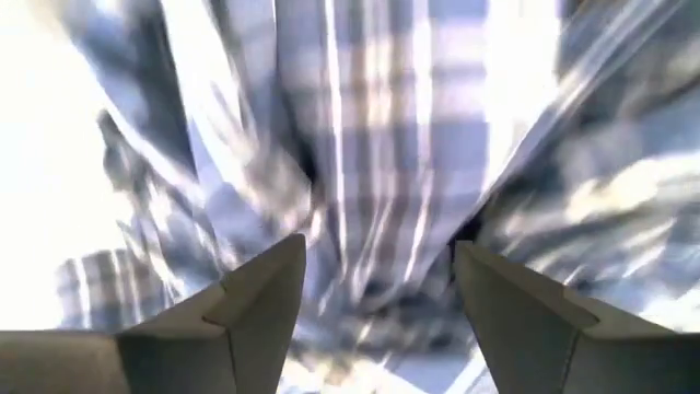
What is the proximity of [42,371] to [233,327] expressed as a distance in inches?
0.97

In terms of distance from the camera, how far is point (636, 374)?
0.048m

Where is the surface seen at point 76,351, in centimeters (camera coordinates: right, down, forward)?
(-2.7, 1.5, 3.5)

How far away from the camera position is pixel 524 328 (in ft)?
0.238

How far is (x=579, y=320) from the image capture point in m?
0.060

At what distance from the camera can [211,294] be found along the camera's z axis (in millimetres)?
67

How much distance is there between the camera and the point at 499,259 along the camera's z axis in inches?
3.47

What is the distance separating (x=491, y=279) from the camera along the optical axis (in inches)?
3.32

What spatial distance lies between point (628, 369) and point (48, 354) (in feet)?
0.233

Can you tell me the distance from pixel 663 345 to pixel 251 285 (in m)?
0.065

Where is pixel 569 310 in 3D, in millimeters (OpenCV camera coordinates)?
(40, 20, 64)

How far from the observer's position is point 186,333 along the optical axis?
45 millimetres

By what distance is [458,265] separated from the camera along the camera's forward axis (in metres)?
0.105

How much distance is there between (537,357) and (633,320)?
18 mm

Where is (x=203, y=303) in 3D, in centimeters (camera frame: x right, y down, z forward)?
(-2.6, 1.9, 6.4)

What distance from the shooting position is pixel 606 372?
0.173ft
